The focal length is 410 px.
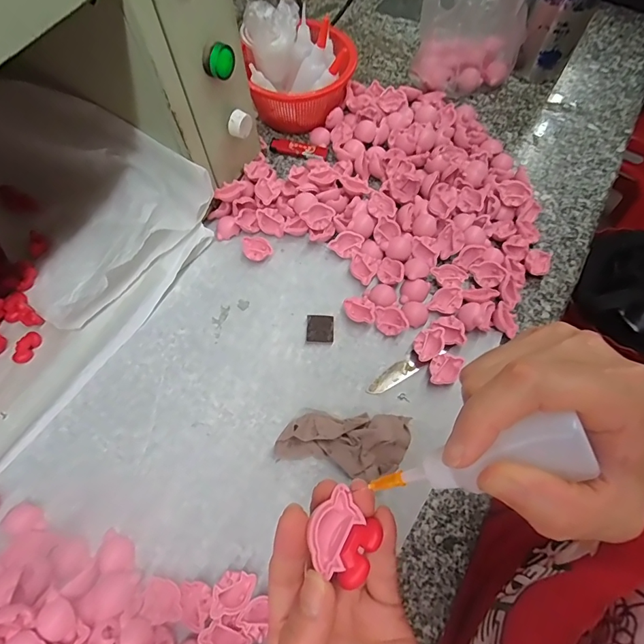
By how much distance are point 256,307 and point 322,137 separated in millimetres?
253

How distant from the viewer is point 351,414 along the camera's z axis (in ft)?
1.261

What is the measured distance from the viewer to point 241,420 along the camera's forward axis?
38.5 centimetres

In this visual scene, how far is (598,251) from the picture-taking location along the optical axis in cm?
68.3

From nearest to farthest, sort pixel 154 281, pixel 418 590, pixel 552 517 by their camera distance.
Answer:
pixel 552 517 < pixel 418 590 < pixel 154 281

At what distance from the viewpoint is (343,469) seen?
14.15 inches

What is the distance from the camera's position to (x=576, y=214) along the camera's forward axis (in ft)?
1.615

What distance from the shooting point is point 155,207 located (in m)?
0.456

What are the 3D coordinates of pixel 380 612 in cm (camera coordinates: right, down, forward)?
(2.9, 14.4, 20.0)

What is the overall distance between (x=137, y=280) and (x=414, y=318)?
0.945 ft

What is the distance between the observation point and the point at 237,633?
0.994ft

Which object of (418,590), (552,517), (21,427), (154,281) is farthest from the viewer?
(154,281)

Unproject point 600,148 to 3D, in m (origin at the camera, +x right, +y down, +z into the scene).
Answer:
(0.362, -0.225, 0.537)

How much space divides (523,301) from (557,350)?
30.4 cm

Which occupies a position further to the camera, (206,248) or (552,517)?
(206,248)

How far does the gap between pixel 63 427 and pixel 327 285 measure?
0.956 ft

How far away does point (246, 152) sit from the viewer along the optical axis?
1.613 ft

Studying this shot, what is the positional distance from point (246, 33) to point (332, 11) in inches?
11.78

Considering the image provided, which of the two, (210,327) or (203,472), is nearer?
(203,472)

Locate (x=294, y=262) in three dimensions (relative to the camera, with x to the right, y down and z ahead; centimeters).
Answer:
(-3.1, -6.7, 46.2)

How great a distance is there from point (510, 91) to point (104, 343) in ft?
2.060

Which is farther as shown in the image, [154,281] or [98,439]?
[154,281]

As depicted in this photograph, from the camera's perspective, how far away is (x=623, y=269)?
2.100ft
